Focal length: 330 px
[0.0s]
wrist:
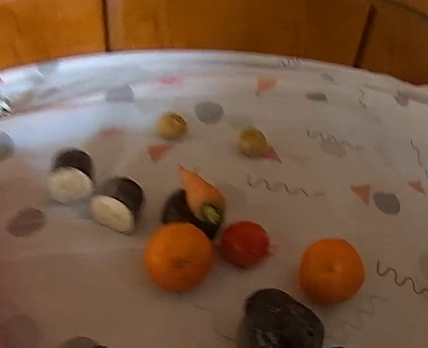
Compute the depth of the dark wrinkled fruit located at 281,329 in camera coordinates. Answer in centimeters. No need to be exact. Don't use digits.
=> fourteen centimetres
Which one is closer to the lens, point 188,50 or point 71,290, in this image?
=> point 71,290
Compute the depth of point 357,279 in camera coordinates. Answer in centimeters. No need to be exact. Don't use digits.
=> eighteen centimetres
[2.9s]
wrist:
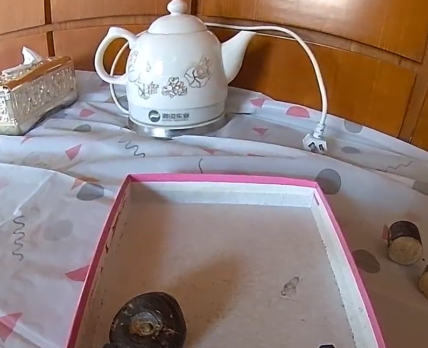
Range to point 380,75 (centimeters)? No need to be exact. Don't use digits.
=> forty-six centimetres
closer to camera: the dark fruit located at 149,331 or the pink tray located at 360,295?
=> the dark fruit
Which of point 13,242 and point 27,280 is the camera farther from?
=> point 13,242
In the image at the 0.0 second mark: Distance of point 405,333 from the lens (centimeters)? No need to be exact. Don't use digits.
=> seventeen centimetres
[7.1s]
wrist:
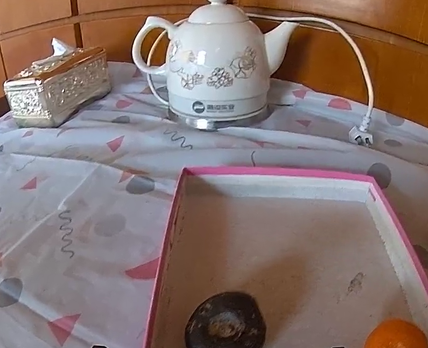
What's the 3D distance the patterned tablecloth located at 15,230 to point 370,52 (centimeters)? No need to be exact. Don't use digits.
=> fifty-three centimetres
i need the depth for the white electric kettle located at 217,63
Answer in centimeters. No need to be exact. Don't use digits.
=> forty-one centimetres
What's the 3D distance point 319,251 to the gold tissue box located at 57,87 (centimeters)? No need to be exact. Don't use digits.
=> forty-seven centimetres
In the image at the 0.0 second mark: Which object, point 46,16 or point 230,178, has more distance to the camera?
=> point 46,16
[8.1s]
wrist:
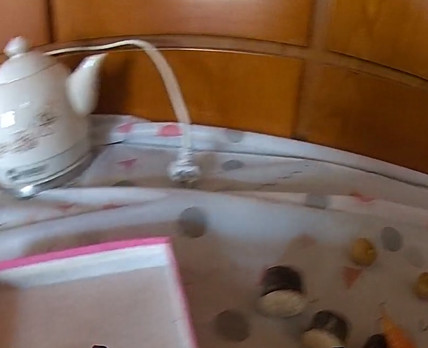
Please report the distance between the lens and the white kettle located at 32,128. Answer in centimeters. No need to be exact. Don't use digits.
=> thirty-five centimetres
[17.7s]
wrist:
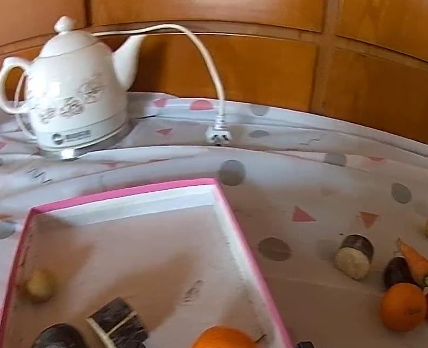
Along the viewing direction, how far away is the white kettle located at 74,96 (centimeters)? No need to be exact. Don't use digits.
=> forty centimetres
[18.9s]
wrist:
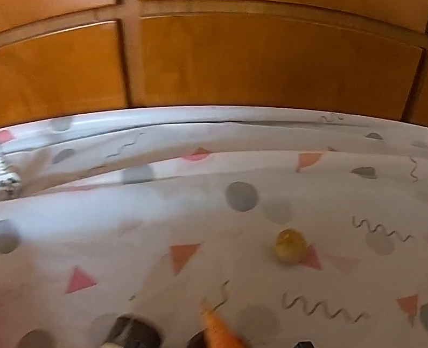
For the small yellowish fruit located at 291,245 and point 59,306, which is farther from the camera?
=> the small yellowish fruit located at 291,245
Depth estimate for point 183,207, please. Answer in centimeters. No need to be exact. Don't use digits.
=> twenty-nine centimetres
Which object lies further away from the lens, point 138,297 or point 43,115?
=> point 43,115
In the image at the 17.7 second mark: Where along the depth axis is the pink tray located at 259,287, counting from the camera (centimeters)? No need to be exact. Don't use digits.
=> twenty-one centimetres
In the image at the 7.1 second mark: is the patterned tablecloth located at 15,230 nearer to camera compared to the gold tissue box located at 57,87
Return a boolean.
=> true
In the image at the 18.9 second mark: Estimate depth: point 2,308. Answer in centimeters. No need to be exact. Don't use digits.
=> twenty centimetres
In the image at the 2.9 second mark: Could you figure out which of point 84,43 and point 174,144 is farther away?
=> point 84,43
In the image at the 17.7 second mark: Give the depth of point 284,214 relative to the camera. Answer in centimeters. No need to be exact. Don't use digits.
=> thirty-three centimetres
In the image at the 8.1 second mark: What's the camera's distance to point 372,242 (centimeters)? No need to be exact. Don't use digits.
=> thirty centimetres
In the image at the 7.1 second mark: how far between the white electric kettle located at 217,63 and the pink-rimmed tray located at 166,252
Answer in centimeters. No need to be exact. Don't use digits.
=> twenty-eight centimetres
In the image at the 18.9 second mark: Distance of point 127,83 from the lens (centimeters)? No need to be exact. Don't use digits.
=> forty centimetres
